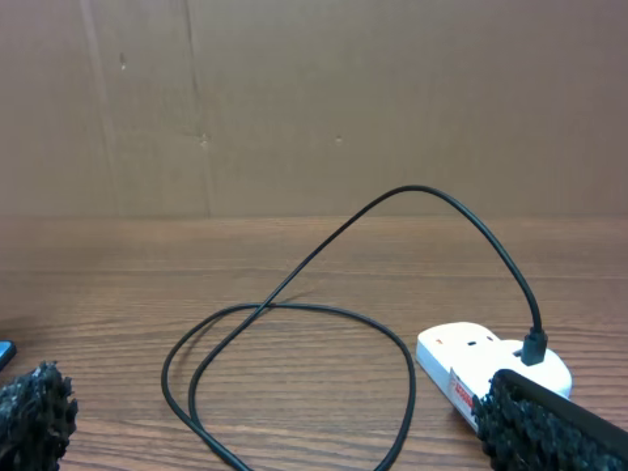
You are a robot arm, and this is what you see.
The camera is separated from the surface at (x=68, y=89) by 57.1 centimeters.
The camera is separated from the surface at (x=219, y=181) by 62.3 centimeters.
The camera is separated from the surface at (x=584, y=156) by 59.4 centimeters.
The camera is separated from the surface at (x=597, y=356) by 36.6 centimeters.
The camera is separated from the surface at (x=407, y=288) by 46.1 centimeters.
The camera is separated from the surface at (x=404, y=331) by 39.6 centimeters.
